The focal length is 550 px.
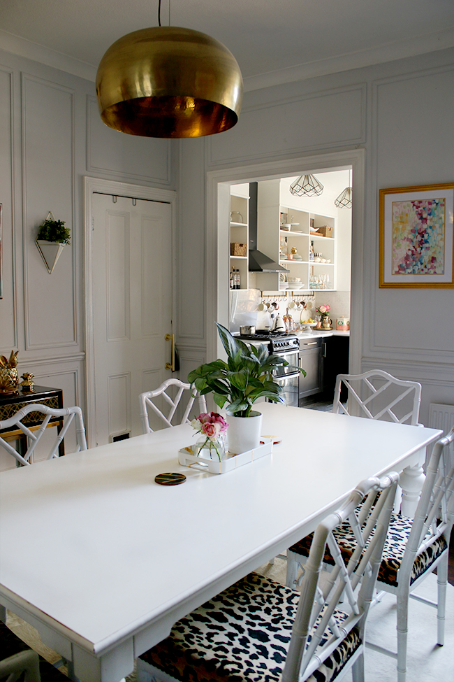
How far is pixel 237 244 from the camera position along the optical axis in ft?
18.9

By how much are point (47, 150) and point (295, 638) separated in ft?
11.2

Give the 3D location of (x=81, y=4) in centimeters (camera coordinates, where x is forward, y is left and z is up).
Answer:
(298, 79, 183)

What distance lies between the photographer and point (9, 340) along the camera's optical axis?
3.48 meters

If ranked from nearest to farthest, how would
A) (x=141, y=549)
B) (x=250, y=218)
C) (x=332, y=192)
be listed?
1. (x=141, y=549)
2. (x=250, y=218)
3. (x=332, y=192)

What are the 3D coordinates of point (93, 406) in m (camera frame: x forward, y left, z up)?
(4.02, 0.98, -0.48)

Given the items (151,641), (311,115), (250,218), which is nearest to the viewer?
(151,641)

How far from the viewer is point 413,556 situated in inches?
68.7

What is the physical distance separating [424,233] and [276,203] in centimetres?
310

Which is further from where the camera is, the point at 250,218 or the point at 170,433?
the point at 250,218

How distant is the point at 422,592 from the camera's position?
8.50 feet

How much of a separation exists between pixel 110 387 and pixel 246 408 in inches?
92.7

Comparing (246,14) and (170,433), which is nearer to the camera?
(170,433)

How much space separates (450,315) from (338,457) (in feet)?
5.62

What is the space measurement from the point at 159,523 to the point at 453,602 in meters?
1.70

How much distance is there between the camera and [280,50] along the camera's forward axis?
3.52 metres

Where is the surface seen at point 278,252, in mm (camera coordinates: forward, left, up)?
(6293, -591, 1021)

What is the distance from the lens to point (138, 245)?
433cm

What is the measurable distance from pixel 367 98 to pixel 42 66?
213 cm

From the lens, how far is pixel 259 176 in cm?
412

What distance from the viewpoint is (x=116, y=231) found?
4152 mm

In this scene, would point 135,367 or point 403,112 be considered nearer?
point 403,112

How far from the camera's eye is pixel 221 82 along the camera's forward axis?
4.70 ft
